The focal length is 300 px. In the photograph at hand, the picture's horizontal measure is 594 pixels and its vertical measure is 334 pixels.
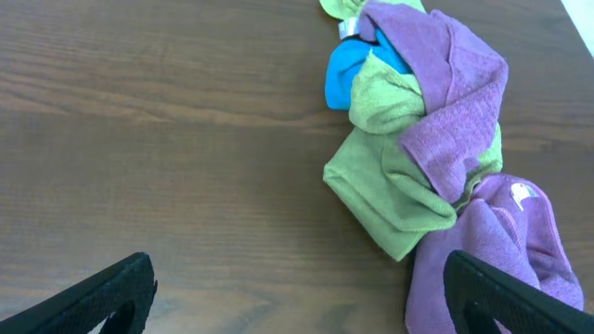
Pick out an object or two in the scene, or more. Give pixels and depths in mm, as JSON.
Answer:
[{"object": "blue cloth", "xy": [345, 71], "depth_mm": 355}, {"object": "white tag", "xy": [522, 193], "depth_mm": 308}, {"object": "green cloth", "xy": [390, 176], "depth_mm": 313}]

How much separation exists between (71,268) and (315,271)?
0.693 feet

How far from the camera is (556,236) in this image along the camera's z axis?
309 mm

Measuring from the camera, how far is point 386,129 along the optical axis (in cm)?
32.2

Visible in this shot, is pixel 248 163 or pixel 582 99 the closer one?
pixel 248 163

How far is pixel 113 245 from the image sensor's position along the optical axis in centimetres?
26.5

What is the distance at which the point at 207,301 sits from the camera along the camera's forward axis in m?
0.258

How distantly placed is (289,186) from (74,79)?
10.30 inches

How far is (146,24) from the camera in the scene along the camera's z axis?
0.372 meters

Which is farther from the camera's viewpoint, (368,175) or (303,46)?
(303,46)

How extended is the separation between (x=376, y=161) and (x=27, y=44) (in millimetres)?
408

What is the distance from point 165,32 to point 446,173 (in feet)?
1.187

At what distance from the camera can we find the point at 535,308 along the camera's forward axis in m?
0.061

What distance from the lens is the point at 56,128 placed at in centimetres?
30.0

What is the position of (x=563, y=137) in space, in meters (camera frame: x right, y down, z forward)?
(0.369, -0.038, 0.408)

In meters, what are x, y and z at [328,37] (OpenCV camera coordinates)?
(0.047, -0.177, 0.414)

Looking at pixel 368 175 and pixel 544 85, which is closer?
pixel 368 175

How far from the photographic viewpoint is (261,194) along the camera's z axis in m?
0.306
